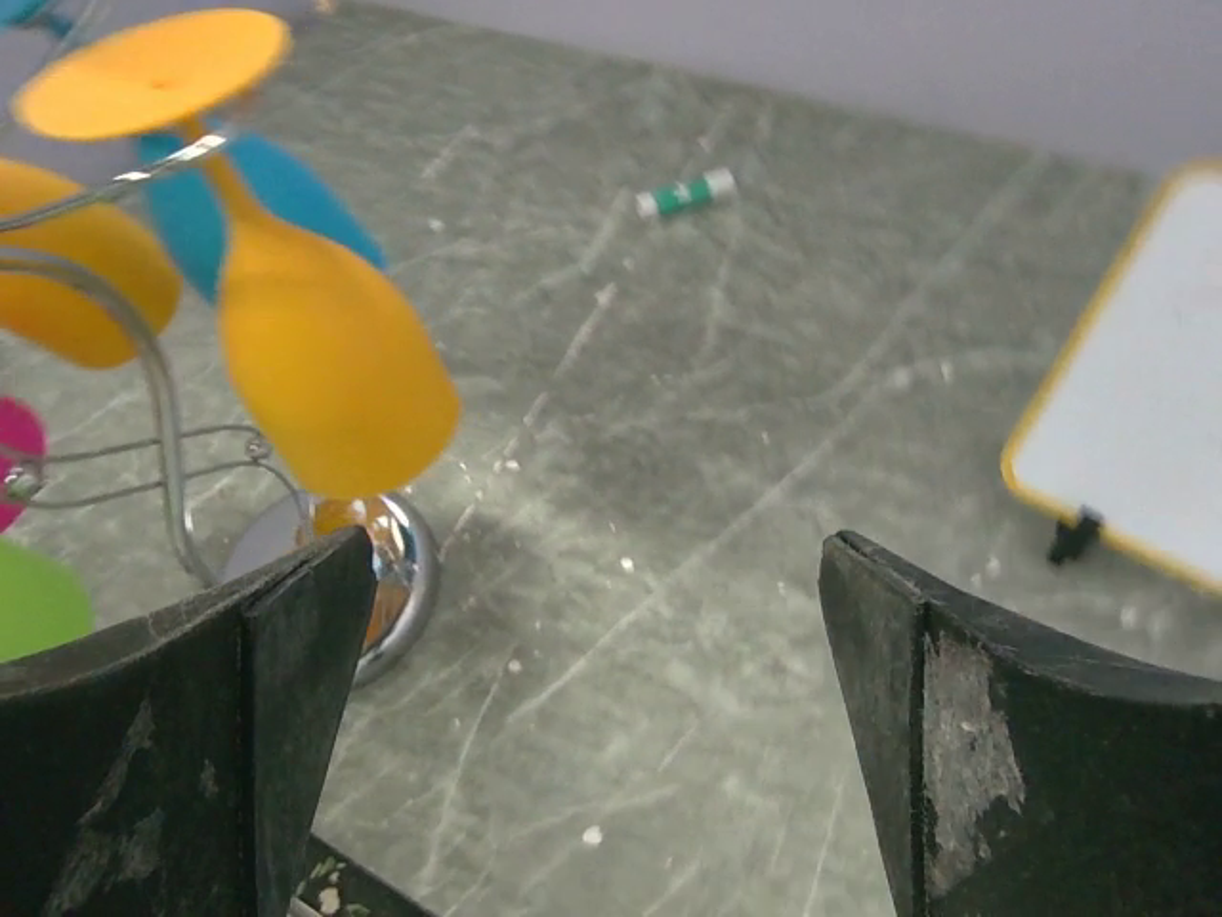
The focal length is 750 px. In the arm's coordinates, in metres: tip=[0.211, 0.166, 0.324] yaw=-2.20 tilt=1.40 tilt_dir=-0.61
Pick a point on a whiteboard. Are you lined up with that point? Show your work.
Whiteboard: at (1117, 438)
Spot straight below the gripper: (686, 758)
Offset right in the picture ≈ 0.260 m
Offset up in the picture ≈ 0.162 m
Picture right, in the arm's axes = (cos(yaw), sin(yaw)) = (cos(-2.20), sin(-2.20)) = (-0.589, -0.808)
Picture up, in the arm's axes = (-sin(yaw), cos(yaw)) = (0.808, -0.589)
Move = offset right × picture right + offset up × picture up = 0.260 × (-0.589, -0.808) + 0.162 × (0.808, -0.589) = (-0.022, -0.305) m
Target = tip + move = (0.211, 0.166) + (-0.022, -0.305) = (0.189, -0.139) m
Distance to move = √((-0.022)² + (-0.305)²) = 0.306 m
Lined up (within 0.02 m)? 0.306 ≥ 0.02, so no
